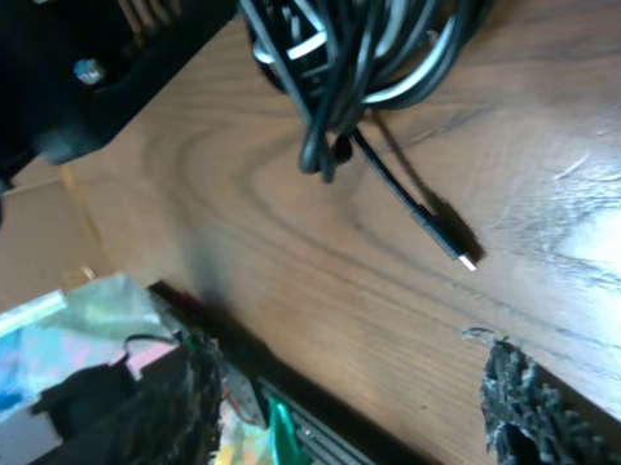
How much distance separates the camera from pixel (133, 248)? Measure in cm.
64.6 centimeters

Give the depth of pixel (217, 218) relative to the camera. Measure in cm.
34.0 centimeters

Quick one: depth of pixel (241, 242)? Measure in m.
0.321 meters

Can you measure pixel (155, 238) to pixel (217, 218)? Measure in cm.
21.2 centimeters

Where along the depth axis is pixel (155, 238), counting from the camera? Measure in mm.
519 millimeters

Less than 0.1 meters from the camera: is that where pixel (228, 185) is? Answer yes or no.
No

